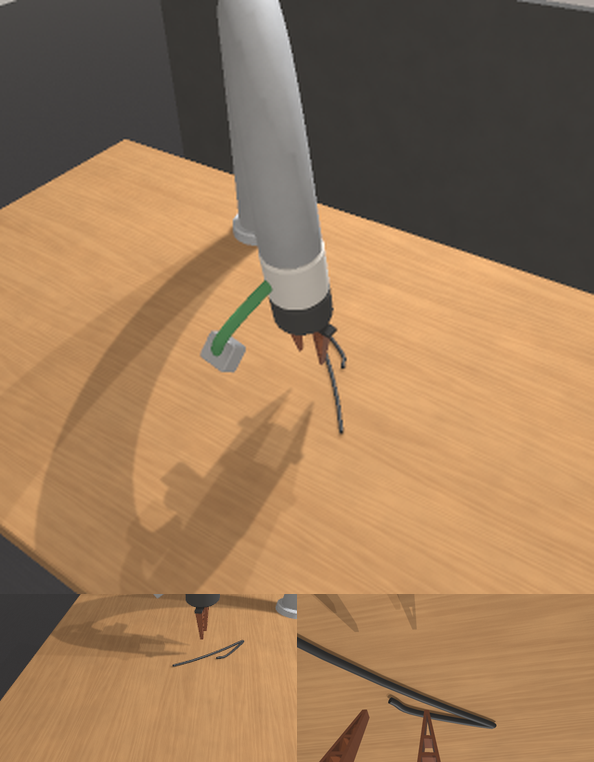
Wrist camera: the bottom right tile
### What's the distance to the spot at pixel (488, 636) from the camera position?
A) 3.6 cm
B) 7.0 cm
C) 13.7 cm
C)

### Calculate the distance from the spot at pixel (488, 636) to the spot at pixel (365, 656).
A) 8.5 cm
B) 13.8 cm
A)

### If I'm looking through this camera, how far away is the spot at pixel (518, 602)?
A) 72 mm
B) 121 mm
B)

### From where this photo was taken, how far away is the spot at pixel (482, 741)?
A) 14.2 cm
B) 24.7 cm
B)

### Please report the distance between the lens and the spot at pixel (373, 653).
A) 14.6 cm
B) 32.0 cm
A)

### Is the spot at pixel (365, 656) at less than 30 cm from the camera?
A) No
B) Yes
B)

